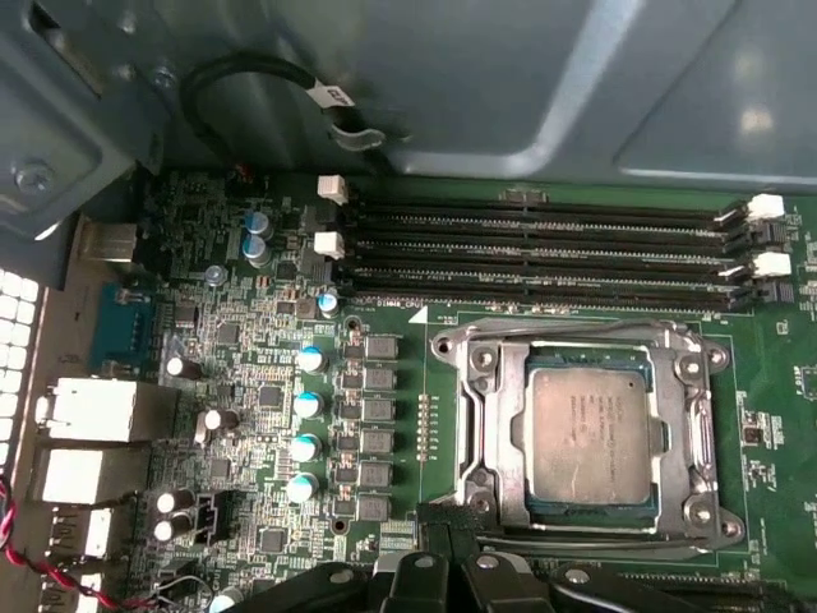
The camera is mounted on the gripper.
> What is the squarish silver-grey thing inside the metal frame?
It is a CPU sitting in its socket.
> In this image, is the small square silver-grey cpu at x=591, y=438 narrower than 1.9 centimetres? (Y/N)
N
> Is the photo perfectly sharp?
No, it is a little soft, and fine text is hard to read.
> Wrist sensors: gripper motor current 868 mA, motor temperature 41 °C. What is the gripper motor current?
868 mA
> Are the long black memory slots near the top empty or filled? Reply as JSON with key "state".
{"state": "empty"}
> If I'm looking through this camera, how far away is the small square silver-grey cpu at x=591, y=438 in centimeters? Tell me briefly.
I'd say 16.1 centimetres.
